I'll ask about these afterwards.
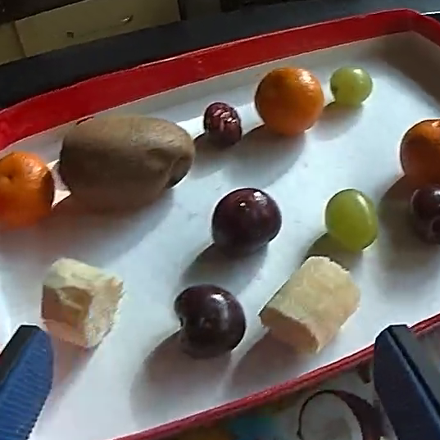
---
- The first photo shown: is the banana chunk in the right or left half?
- Right
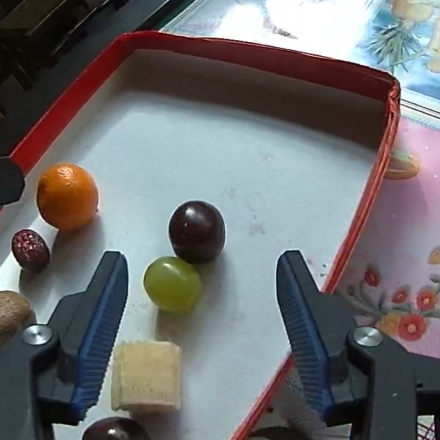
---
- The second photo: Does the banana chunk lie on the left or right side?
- Left
